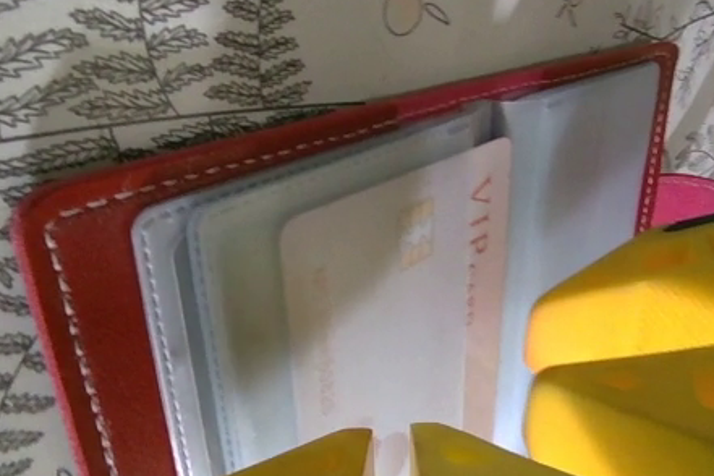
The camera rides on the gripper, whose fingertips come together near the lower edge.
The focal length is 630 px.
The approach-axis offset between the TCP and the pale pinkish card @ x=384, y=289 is 0.02 metres.
